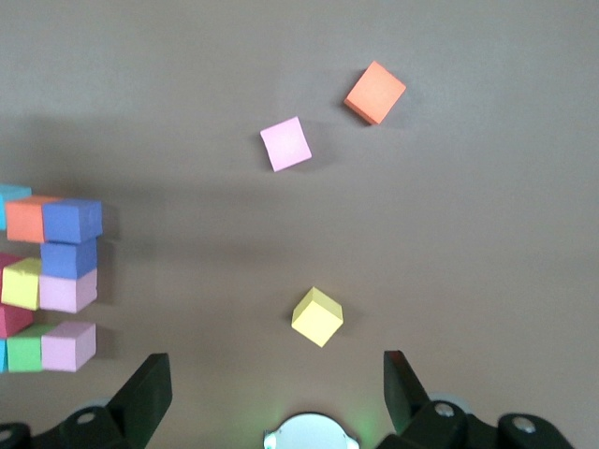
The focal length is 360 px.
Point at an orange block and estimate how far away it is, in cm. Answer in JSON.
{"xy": [377, 91], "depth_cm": 50.1}
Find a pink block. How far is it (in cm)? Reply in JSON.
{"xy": [284, 139], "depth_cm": 52.0}
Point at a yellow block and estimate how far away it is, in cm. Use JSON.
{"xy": [316, 320], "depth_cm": 59.4}
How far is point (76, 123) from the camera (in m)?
0.590
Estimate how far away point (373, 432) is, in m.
0.710
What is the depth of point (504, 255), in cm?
61.1
